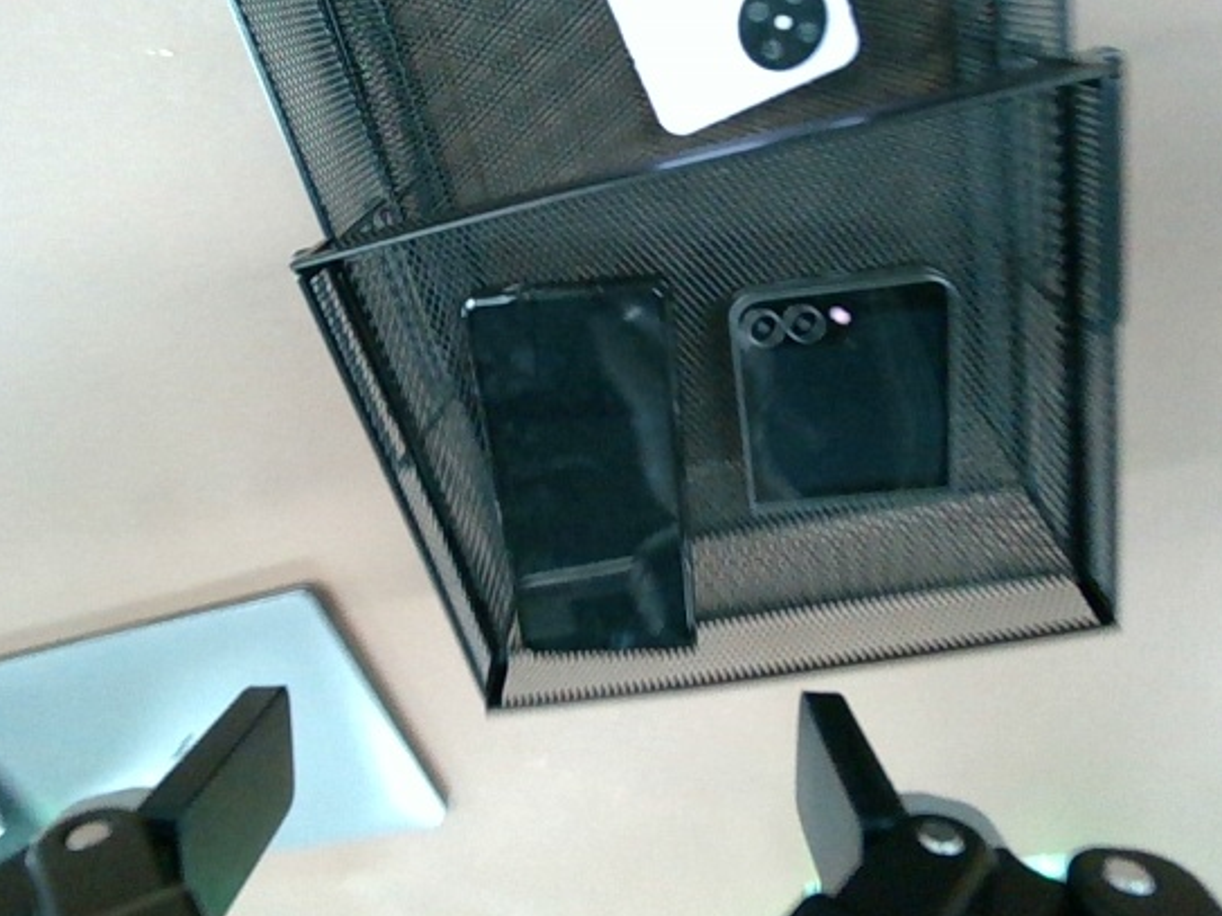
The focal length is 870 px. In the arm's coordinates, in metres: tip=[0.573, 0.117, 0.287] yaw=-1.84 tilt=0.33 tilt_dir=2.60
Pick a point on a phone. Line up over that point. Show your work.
Phone: at (572, 358)
Going straight down, the gripper lands at: (615, 381)
Gap right in the picture ~ -0.016 m
Gap up in the picture ~ 0.008 m
Picture right, in the arm's axes = (cos(yaw), sin(yaw)) = (cos(-1.84), sin(-1.84)) = (-0.266, -0.964)
Picture up, in the arm's axes = (-sin(yaw), cos(yaw)) = (0.964, -0.266)
Move = gap right * picture right + gap up * picture up = -0.016 * (-0.266, -0.964) + 0.008 * (0.964, -0.266) = (0.012, 0.013) m
Target = tip + move = (0.573, 0.117) + (0.012, 0.013) = (0.585, 0.130) m
Length of the move = sqrt(0.012**2 + 0.013**2) = 0.018 m
Lined up before moving (within 0.02 m)? 0.018 < 0.02, so yes
